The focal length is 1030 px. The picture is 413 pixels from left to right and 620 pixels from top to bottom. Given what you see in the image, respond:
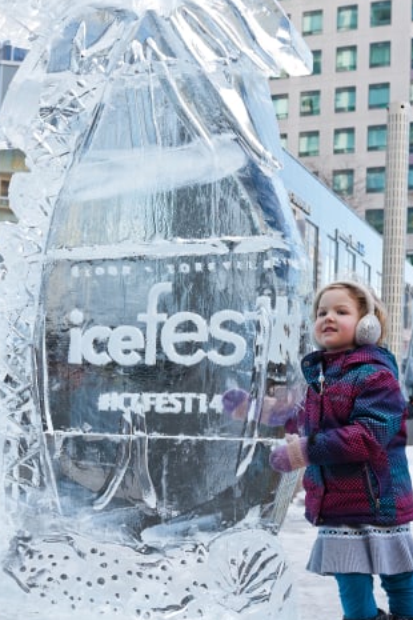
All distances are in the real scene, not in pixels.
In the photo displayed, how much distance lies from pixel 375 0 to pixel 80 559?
65428 millimetres

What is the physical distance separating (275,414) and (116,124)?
146 centimetres

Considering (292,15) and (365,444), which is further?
(292,15)

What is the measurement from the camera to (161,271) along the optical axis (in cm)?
431

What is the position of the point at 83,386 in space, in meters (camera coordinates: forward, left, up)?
(4.37, 0.52, -0.32)

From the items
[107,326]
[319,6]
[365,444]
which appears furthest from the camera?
[319,6]

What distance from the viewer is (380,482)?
3713mm

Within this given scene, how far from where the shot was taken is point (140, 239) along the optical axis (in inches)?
172

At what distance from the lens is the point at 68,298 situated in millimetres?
4440

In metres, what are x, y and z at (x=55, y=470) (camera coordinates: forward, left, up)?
(4.37, 0.64, -0.68)

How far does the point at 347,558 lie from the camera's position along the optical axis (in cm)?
373

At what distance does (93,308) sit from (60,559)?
1.05 metres

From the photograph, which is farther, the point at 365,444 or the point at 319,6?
the point at 319,6

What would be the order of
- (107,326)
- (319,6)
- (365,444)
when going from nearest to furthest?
(365,444)
(107,326)
(319,6)

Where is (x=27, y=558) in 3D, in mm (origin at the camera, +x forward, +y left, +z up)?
(4304, 749, -1036)

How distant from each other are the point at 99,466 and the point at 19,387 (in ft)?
1.71

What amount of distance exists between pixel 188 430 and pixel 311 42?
65.5 m

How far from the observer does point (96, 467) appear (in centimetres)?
431

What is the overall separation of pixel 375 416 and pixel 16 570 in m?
1.68

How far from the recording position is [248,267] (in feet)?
13.9

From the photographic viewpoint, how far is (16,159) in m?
23.5

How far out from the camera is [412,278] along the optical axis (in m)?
45.4

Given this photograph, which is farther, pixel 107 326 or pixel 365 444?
pixel 107 326
